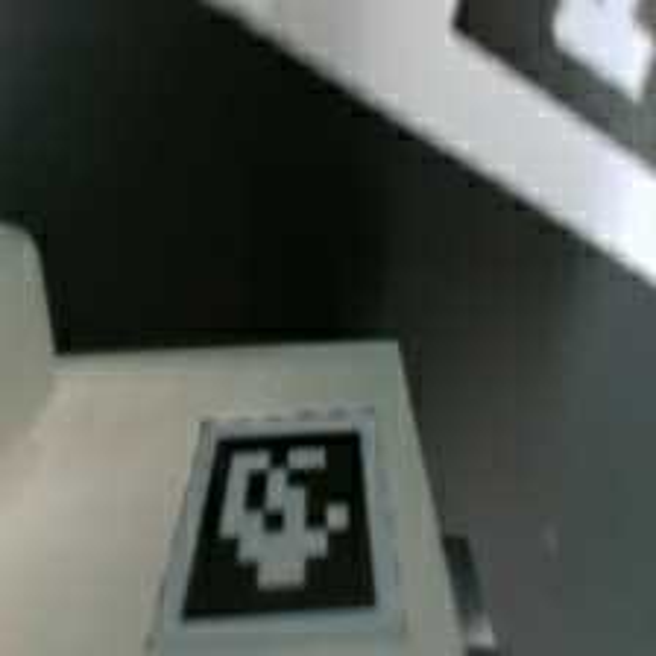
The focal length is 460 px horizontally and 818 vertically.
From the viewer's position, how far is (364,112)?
85 mm

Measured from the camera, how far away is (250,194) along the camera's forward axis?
0.289 ft

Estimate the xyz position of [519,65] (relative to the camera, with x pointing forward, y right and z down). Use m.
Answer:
(0.083, 0.034, -0.026)

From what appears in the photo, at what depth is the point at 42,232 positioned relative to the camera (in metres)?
0.088

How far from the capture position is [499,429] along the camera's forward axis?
0.104 meters

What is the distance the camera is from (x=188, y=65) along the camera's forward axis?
8.2cm

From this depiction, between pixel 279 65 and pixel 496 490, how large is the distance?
0.235ft

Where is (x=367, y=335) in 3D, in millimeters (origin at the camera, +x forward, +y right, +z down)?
(96, 7, 1)

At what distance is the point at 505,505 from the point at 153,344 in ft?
0.266

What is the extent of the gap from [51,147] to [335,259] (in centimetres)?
5.3

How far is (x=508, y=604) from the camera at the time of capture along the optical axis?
116 millimetres

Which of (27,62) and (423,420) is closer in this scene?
(27,62)

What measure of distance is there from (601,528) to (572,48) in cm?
6.6

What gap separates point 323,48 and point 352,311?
0.030m

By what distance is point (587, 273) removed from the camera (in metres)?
0.095

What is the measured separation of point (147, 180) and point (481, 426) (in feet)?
0.247

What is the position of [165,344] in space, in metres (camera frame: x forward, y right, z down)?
(0.095, -0.034, 0.002)

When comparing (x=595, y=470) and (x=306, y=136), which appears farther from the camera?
(x=595, y=470)

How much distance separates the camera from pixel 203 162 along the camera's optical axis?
0.283 feet

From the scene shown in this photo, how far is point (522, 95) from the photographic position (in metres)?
0.085
